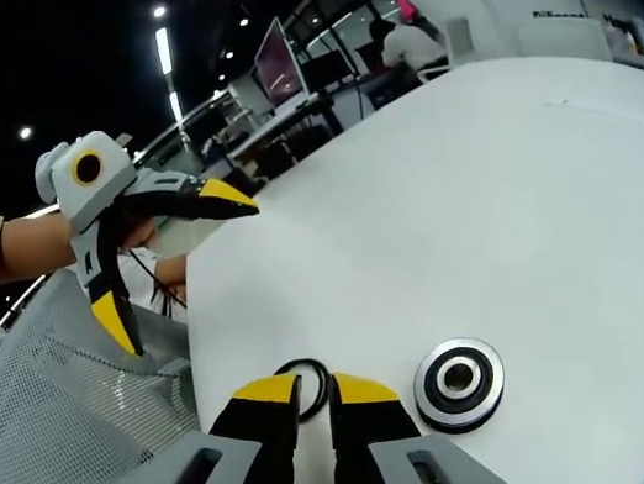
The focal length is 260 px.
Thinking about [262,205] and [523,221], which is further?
[262,205]

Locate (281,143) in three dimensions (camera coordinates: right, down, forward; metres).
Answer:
(-0.447, -1.106, 2.766)

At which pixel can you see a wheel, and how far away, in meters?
[457,383], 0.090 meters

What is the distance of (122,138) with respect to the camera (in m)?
2.76

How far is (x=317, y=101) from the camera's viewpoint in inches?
22.59

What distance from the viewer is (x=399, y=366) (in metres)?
0.13

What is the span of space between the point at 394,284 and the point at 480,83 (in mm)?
585

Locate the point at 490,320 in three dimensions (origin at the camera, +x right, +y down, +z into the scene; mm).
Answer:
(94, 43, 118)

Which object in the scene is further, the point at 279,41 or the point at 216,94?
the point at 216,94

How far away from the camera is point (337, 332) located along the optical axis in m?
0.17

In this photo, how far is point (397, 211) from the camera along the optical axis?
0.790 feet

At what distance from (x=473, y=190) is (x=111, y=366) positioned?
0.40 m

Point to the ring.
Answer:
(316, 364)

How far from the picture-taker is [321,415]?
0.13 meters

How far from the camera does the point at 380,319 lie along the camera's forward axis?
0.16m

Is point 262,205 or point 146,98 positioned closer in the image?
point 262,205

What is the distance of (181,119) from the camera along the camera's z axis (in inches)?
151.58

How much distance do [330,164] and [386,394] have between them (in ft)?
1.36

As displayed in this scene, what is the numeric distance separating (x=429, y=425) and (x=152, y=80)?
407.9 centimetres
